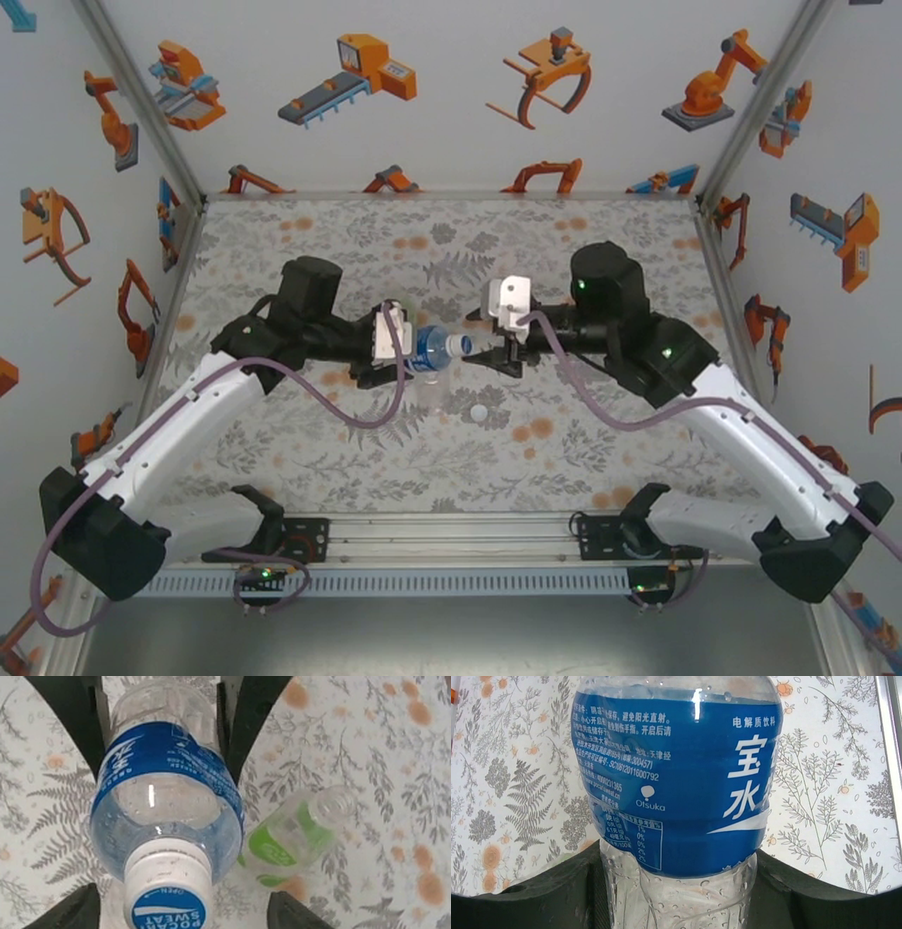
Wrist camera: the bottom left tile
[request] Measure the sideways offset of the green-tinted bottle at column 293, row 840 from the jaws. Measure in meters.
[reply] Centering the tool tip on the green-tinted bottle at column 293, row 840 calls for a sideways translation of 0.090m to the right.
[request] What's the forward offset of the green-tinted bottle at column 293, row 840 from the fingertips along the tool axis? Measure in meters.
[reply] Projected onto the approach axis, the distance from the fingertips to the green-tinted bottle at column 293, row 840 comes to 0.189m.
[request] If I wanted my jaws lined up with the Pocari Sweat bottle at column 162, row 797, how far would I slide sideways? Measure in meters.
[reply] Taken left-right from the claw, the Pocari Sweat bottle at column 162, row 797 is located 0.008m to the left.
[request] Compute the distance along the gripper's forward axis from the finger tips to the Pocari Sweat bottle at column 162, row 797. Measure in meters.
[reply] Ignoring sideways offset, the Pocari Sweat bottle at column 162, row 797 is ahead of the fingertips along the gripper's axis by 0.046m.
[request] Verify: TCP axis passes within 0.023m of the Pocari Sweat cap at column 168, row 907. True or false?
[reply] True
